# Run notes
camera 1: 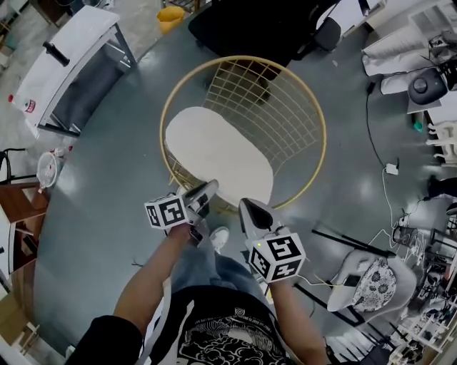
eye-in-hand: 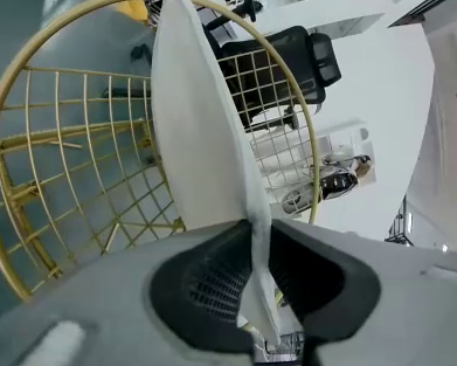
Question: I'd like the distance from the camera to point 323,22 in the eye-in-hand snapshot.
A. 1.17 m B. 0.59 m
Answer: A

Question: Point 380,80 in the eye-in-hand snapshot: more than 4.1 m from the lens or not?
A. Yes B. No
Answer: B

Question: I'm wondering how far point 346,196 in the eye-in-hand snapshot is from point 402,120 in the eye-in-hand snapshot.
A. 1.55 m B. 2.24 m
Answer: A

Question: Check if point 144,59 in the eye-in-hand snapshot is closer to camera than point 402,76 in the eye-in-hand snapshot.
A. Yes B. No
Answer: A

